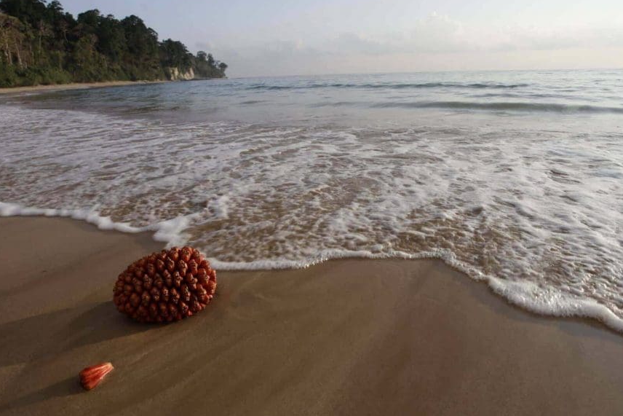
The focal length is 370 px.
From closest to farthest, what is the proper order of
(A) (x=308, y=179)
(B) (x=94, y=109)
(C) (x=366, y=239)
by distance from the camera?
(C) (x=366, y=239) → (A) (x=308, y=179) → (B) (x=94, y=109)

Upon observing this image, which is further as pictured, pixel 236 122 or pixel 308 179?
pixel 236 122

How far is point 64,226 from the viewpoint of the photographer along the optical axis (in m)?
3.18

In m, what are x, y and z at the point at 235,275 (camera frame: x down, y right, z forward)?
(0.44, -0.50, 2.41)

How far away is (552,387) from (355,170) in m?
3.45

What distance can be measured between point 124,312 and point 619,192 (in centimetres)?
442

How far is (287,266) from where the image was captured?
250 cm

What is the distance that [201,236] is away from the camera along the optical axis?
296 cm

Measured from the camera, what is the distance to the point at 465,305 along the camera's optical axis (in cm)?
210

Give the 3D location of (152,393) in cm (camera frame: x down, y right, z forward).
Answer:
(76, -65, 151)

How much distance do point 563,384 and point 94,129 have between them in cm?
1021

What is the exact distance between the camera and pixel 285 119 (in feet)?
33.3

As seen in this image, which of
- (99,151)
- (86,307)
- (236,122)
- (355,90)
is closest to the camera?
(86,307)

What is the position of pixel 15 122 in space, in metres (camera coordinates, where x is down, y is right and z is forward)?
(-2.51, -8.66, 10.58)

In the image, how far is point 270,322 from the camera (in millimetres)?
1960

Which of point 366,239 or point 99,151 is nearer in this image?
point 366,239

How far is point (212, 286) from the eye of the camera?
210cm

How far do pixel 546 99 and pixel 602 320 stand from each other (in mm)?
14491

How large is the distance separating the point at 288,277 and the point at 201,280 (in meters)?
0.57

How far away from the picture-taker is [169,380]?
5.19 feet

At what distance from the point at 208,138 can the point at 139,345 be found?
20.1 feet

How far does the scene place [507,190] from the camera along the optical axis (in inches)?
152

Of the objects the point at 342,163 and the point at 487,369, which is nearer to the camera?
the point at 487,369
